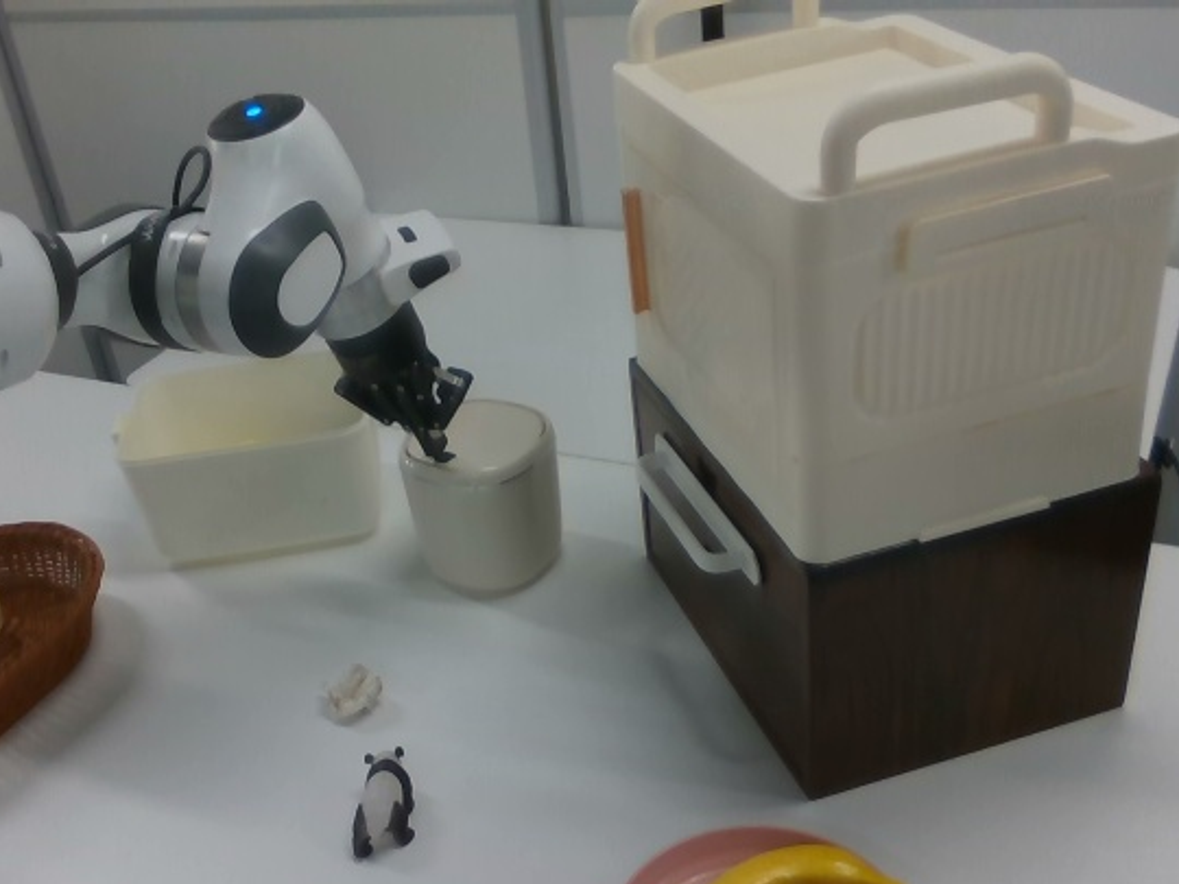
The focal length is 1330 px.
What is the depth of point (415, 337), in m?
1.046
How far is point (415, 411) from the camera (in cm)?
110.1
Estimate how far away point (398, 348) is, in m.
1.034
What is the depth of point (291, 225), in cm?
88.4
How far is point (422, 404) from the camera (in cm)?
110.8
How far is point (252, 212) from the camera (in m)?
0.876
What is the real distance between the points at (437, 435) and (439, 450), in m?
0.021
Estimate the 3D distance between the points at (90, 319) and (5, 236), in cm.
21.4
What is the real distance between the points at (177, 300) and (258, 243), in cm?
6.8
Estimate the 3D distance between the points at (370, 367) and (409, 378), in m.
0.047
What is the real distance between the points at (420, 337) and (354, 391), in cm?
9.6
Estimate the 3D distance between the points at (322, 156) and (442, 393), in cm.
24.0
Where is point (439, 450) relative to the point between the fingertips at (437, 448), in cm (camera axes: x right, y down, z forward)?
0.3, 0.3, -1.1
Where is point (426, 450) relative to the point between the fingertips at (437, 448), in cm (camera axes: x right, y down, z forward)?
-0.9, 0.3, -1.2
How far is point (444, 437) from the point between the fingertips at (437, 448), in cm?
2.1
